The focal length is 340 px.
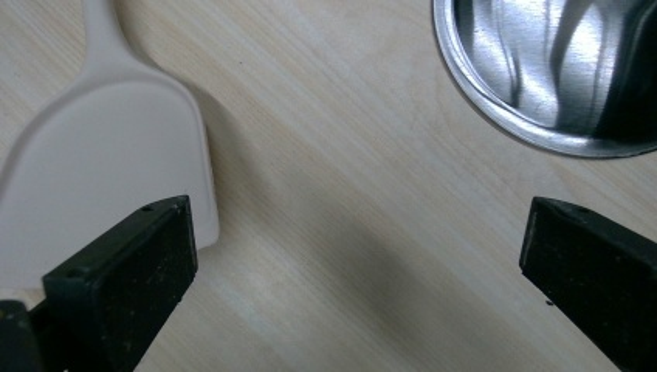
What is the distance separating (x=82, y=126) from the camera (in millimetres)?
162

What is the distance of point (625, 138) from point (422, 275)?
0.111m

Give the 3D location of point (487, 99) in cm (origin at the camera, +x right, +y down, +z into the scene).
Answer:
(7.5, -4.0, 15.7)

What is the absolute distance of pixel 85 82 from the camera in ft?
0.533

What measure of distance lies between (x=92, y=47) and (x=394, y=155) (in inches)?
6.15

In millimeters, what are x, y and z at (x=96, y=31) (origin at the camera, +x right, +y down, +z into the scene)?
(-114, -76, 164)

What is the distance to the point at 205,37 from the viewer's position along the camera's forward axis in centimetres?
17.0

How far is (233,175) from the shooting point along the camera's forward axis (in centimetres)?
16.3

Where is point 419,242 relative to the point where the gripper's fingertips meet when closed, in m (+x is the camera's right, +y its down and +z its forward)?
(0.033, 0.020, 0.043)

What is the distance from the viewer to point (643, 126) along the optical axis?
151 mm

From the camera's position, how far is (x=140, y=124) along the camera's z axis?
0.531 ft

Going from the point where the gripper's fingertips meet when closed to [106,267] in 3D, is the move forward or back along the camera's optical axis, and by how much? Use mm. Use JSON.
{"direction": "back", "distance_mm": 54}

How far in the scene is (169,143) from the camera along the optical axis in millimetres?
162

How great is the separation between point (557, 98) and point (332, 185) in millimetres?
111

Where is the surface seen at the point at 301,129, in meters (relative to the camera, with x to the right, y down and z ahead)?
(-0.013, -0.027, 0.163)

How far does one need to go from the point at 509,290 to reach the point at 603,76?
0.349 ft

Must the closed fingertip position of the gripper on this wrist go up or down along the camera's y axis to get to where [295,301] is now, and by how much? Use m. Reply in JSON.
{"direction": "down", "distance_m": 0.047}

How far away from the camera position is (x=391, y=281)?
0.507 ft

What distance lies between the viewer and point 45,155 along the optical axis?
0.162 meters

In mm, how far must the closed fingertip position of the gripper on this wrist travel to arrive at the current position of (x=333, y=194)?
48

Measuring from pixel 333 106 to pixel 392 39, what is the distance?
0.145 ft

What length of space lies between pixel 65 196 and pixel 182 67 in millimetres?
84
